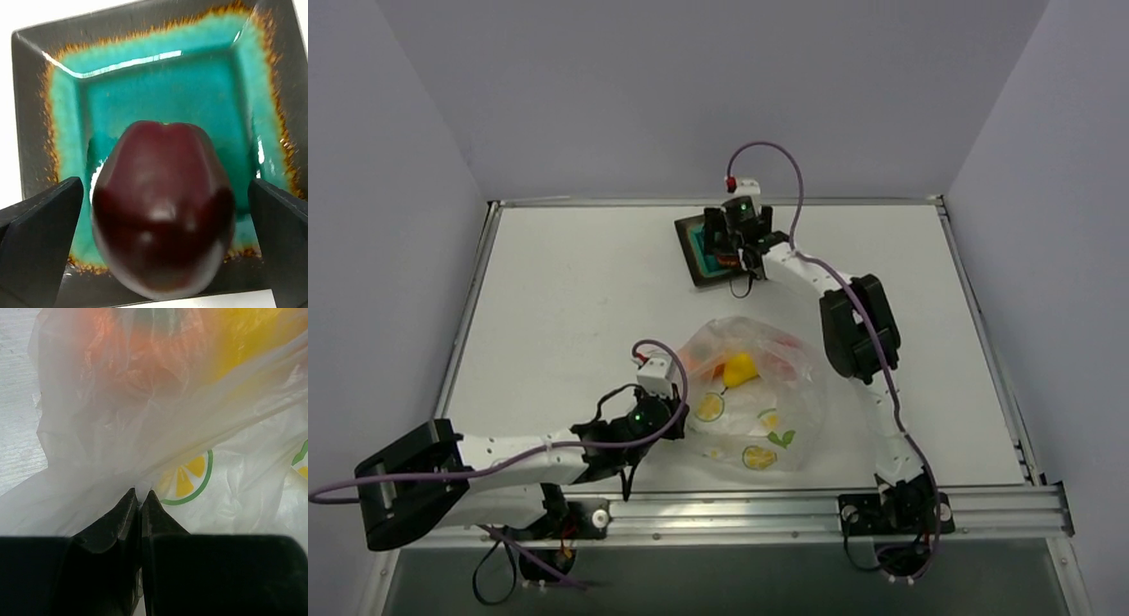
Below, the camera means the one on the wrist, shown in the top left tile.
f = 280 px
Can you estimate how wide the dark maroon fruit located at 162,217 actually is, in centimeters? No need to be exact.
7

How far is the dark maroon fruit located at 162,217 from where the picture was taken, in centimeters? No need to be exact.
12

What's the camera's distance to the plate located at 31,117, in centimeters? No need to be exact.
20

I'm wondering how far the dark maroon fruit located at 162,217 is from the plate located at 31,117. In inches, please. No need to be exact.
5

